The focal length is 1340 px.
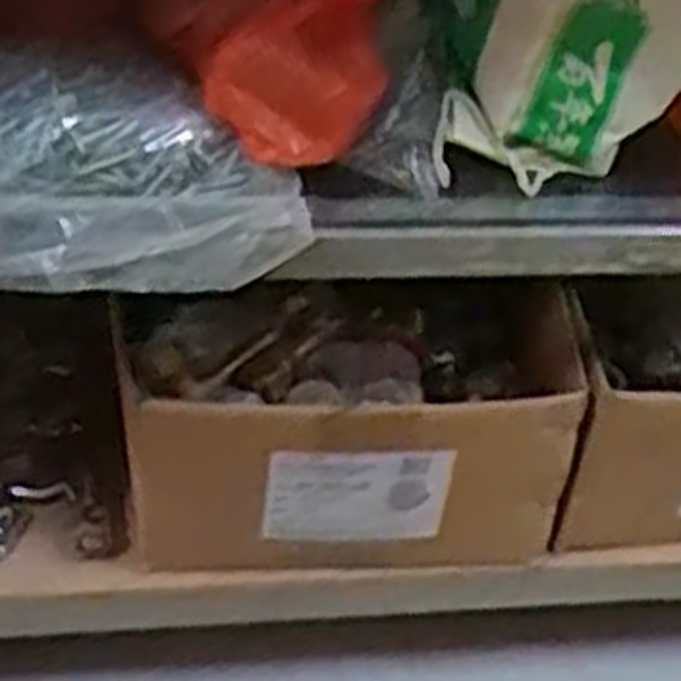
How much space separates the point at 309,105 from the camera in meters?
0.564

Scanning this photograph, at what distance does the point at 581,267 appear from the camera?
58.4cm

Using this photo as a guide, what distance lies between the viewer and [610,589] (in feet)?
2.496

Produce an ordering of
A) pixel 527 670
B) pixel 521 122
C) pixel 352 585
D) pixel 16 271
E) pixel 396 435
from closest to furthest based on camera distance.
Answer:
pixel 16 271
pixel 521 122
pixel 396 435
pixel 352 585
pixel 527 670

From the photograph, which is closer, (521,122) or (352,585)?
(521,122)

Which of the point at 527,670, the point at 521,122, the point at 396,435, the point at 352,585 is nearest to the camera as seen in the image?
the point at 521,122

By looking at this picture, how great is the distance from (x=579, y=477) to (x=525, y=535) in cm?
4.1

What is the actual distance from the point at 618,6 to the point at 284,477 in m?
0.266

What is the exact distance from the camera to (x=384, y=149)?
22.49 inches

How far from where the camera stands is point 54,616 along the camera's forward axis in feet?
2.266

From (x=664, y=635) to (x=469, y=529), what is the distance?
197 millimetres

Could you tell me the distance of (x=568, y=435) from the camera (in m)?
0.647

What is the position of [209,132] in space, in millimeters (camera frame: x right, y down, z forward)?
(-53, -84, 540)

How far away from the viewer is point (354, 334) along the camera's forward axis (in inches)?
27.22

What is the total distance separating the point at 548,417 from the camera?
2.087ft

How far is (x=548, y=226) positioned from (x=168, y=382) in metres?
0.192

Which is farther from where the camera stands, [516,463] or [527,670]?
[527,670]

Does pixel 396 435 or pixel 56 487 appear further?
pixel 56 487

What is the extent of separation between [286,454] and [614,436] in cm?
16.8

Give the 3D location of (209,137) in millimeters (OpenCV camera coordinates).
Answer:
(-53, -82, 540)

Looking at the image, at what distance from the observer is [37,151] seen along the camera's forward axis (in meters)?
0.504

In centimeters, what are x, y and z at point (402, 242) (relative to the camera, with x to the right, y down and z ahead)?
(2.5, -4.1, 55.5)

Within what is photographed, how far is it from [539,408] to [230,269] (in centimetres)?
18.0
